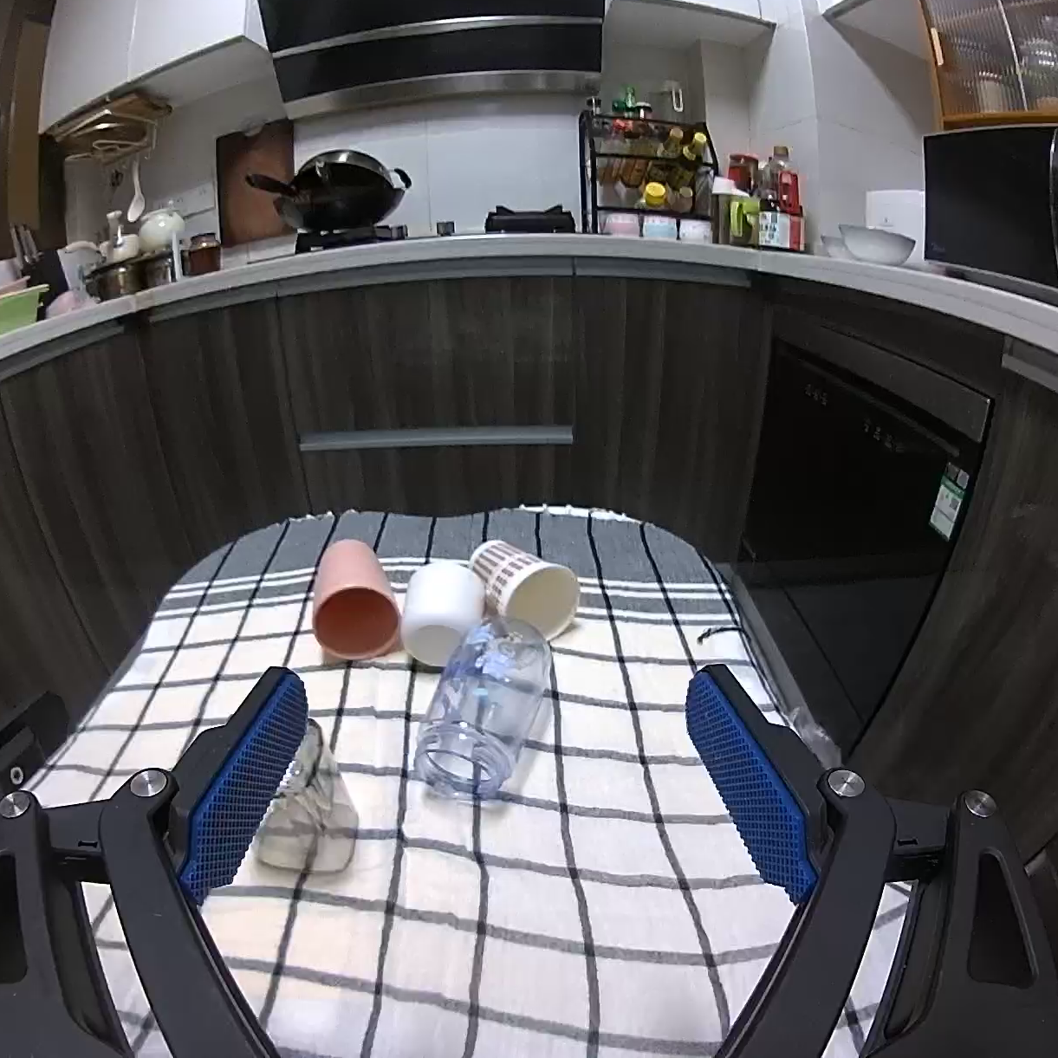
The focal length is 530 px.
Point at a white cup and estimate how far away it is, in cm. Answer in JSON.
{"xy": [442, 610], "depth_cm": 41.0}
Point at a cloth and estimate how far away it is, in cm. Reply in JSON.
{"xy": [600, 911], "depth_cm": 24.2}
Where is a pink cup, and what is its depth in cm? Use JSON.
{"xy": [355, 606], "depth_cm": 46.3}
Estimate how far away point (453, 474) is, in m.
1.15
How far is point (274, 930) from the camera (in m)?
0.22
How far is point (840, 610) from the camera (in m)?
0.73
